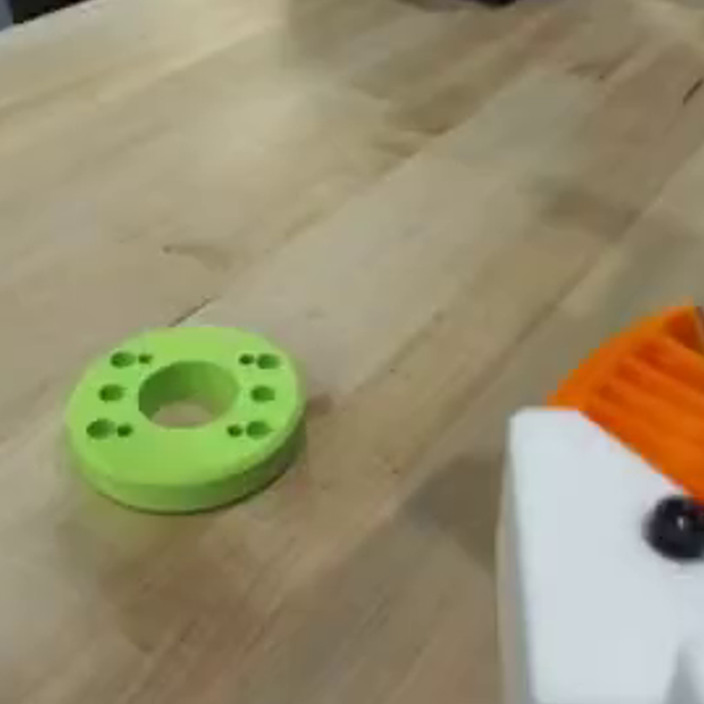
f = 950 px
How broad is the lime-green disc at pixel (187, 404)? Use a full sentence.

To grasp the lime-green disc at pixel (187, 404), the gripper must open about 8.6 centimeters.

